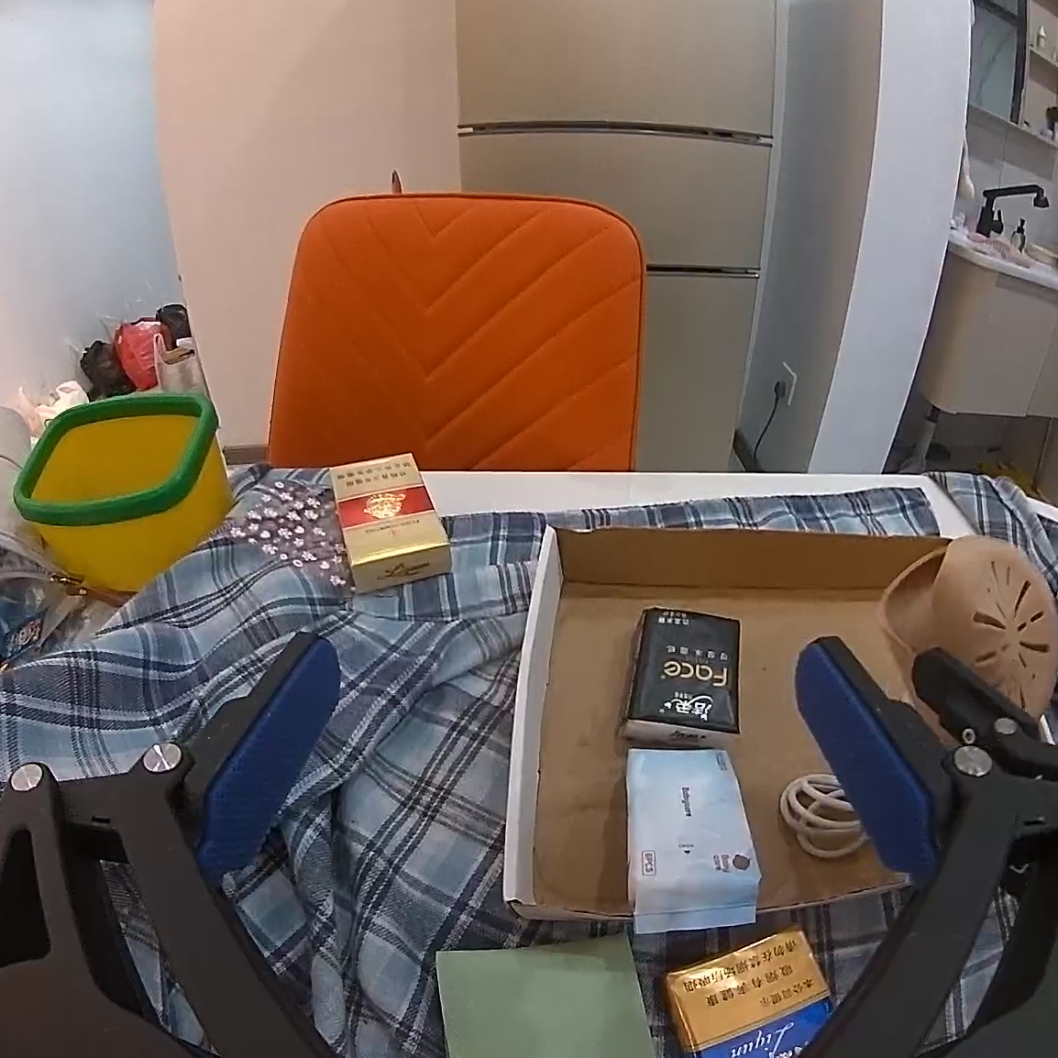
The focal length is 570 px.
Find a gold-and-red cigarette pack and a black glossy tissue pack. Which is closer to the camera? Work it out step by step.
Gold-and-red cigarette pack: pixel (388, 523), depth ≈ 30.1 cm
Black glossy tissue pack: pixel (681, 683), depth ≈ 22.8 cm
Depths: 22.8 < 30.1
Closer: black glossy tissue pack
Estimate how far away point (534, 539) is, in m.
0.333
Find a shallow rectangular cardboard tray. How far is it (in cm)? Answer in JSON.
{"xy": [539, 646], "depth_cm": 23.5}
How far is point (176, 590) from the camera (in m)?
0.242
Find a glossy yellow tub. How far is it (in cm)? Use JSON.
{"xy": [126, 500], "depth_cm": 22.7}
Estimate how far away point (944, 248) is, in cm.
93.6
